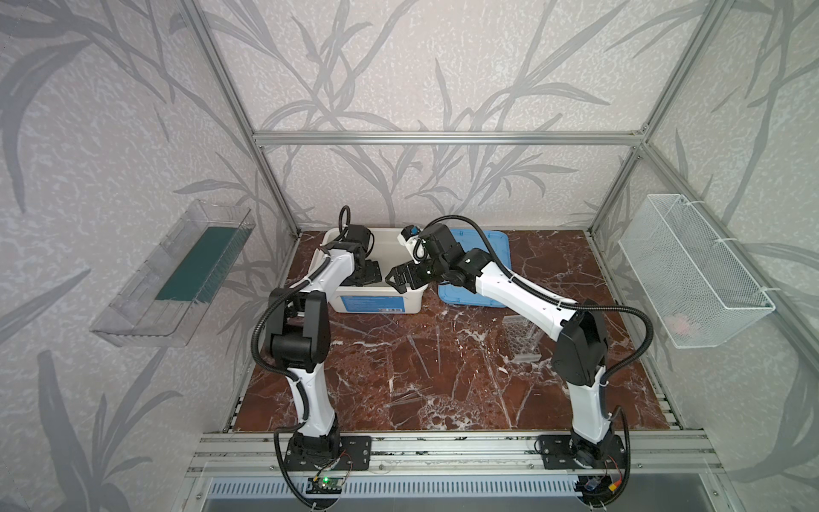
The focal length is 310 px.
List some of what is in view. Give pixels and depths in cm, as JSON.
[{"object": "clear acrylic test tube rack", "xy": [516, 328], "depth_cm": 94.0}]
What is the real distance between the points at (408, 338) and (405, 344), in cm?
1.9
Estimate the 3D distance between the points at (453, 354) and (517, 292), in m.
0.427
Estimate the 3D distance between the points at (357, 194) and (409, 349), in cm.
59.2
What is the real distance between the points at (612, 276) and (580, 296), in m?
0.215
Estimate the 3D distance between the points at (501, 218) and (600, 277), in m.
0.416
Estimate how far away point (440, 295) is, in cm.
103.3
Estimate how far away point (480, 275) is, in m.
0.597
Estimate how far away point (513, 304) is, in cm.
57.4
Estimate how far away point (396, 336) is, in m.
0.950
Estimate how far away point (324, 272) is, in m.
0.612
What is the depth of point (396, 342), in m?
0.941
